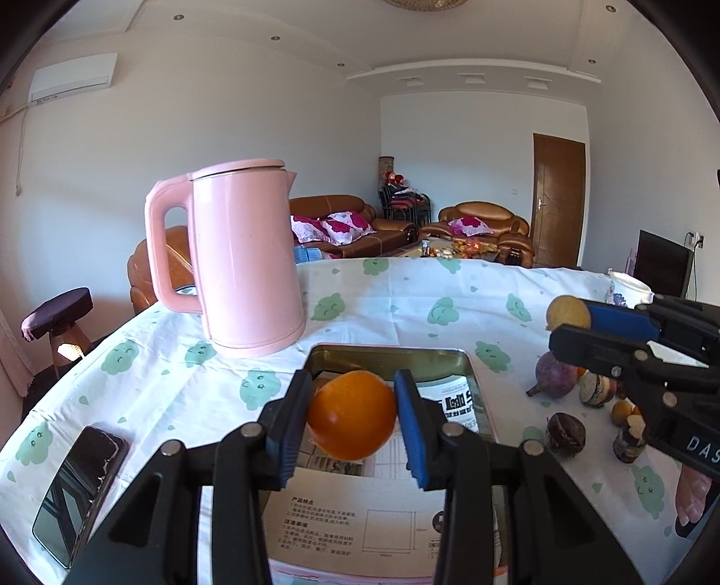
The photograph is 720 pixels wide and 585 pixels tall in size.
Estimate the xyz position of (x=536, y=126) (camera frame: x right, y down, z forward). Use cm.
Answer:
(277.1, -273.5, 277.1)

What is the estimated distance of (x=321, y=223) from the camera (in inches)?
104.18

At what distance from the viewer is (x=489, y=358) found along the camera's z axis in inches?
11.73

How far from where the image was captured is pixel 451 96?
3.265m

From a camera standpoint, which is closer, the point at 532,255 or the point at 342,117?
the point at 532,255

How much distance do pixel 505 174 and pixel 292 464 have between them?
4536 millimetres

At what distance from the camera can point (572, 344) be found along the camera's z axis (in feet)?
0.308

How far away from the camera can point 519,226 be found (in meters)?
3.154

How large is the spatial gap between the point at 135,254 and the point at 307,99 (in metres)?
2.780

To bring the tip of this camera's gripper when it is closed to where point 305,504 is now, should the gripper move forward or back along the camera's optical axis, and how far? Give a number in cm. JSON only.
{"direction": "forward", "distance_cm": 1.9}

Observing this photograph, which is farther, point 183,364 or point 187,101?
point 187,101

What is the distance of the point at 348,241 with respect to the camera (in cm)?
267.2

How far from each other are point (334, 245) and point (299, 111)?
73.44 inches

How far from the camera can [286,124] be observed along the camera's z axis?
8.506 ft

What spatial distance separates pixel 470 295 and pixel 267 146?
2904 mm

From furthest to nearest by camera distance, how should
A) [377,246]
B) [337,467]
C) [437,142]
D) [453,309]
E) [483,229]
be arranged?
[437,142]
[483,229]
[377,246]
[453,309]
[337,467]

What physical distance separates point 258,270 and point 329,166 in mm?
3573

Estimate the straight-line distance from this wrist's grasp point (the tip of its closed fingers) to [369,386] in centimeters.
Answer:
2.6

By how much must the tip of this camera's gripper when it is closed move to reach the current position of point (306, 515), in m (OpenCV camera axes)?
(-0.030, 0.102, 0.012)

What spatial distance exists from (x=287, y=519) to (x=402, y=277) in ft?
1.258

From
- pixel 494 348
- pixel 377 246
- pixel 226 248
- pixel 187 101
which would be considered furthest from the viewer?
pixel 377 246

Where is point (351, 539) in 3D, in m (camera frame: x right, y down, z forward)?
(-0.001, 0.144, 0.126)

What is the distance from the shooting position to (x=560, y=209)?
308.6cm

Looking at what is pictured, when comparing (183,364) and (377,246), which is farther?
(377,246)

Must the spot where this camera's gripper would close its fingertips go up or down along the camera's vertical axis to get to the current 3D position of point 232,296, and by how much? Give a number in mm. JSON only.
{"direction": "up", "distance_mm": 48}

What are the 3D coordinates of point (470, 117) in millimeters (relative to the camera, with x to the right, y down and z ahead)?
(1851, -2985, 3267)

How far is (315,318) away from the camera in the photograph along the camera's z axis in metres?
0.405
